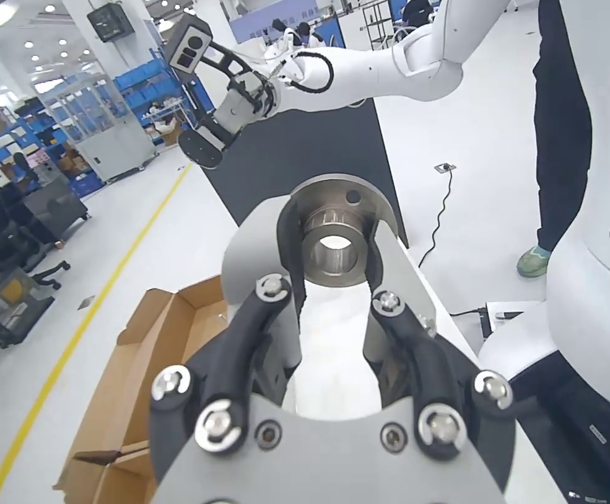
When the spot at pixel 165,80 and the spot at pixel 117,207 are compared by distance to the camera, the closer is the spot at pixel 117,207.
When the spot at pixel 21,190 and the spot at pixel 91,181 are compared by distance to the camera, the closer is the spot at pixel 21,190.
When the spot at pixel 113,262 and the spot at pixel 109,227 are compared by distance to the camera, the closer is the spot at pixel 113,262.
The depth of the spot at pixel 41,221 is 3.59 m.
The distance of the spot at pixel 109,227 from the spot at pixel 113,262 is about 1.06 m.
From the spot at pixel 91,181 to the spot at pixel 117,207 it is 2.07 m.
A string stretched from the spot at pixel 165,80 to the spot at pixel 41,221 would measure 3.34 m.
